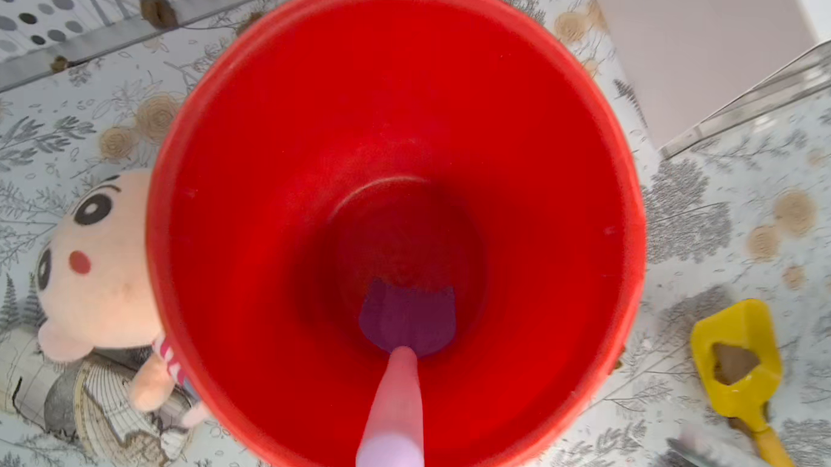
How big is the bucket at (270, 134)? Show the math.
Actual span ≈ 21.4 cm
Edges: (223, 424), (570, 54)
Span in pixels = √((570 − 223)² + (424 − 54)²) = 507 px
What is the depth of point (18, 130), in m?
0.342
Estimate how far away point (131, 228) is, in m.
0.252
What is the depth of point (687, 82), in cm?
32.4
